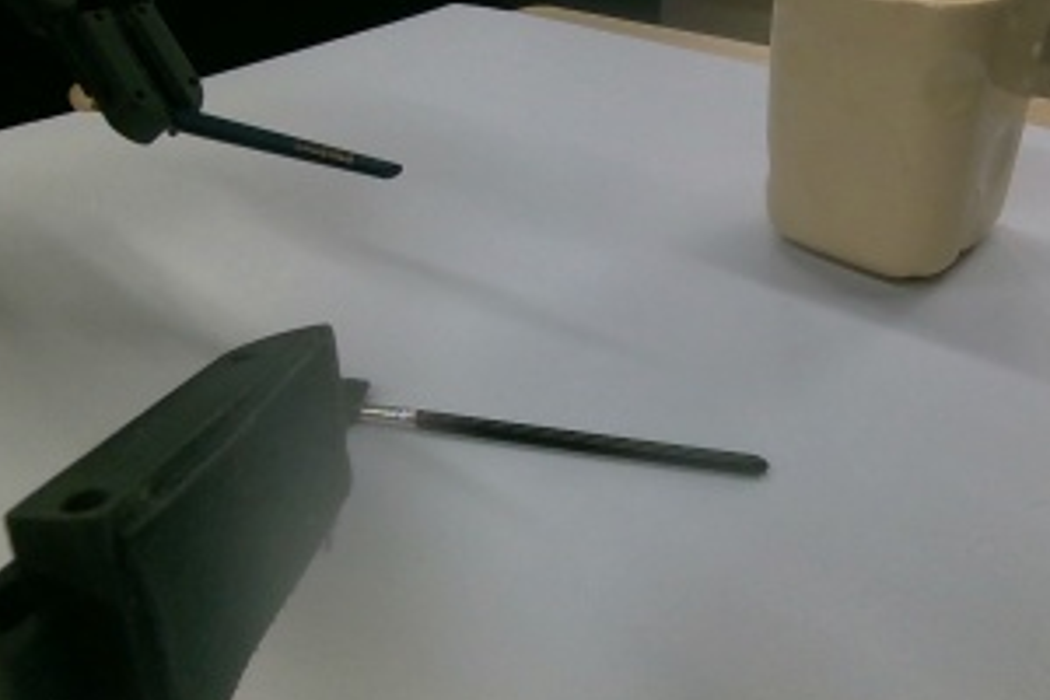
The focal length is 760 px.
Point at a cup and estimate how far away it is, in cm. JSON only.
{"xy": [904, 103], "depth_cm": 25.6}
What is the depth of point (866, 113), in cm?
26.8
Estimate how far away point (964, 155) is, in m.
0.269
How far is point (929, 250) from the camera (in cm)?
28.8
